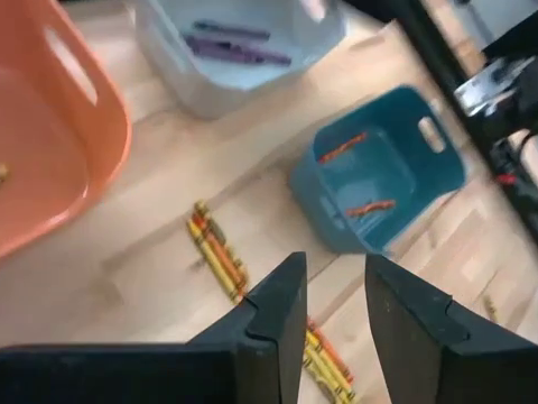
Does the TCP fall short of the orange bin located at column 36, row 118 after 400mm along its heading?
No.
Left or right: where is the yellow crayon located at column 195, row 231 relative to the jaws?
Left.
Determine if the end effector, advanced 460mm along its pointing direction, would still be short of the yellow crayon located at column 195, row 231.
No.
gripper cam: up or down to line up with the orange bin?
Up.
